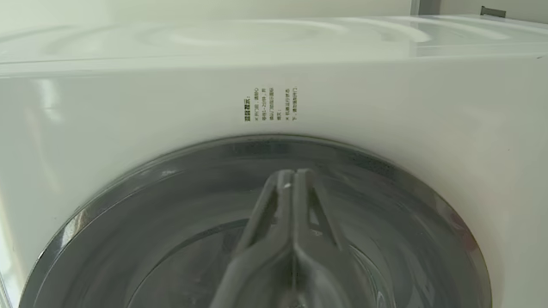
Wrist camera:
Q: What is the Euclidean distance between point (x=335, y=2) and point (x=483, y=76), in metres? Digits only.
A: 0.644
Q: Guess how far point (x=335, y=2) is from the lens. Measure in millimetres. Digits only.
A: 979
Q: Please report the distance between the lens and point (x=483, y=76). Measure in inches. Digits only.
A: 15.7
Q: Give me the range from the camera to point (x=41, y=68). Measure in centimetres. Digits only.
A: 38.3
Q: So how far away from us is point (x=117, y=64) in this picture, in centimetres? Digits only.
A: 38.2
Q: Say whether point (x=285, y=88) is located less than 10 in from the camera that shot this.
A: nope
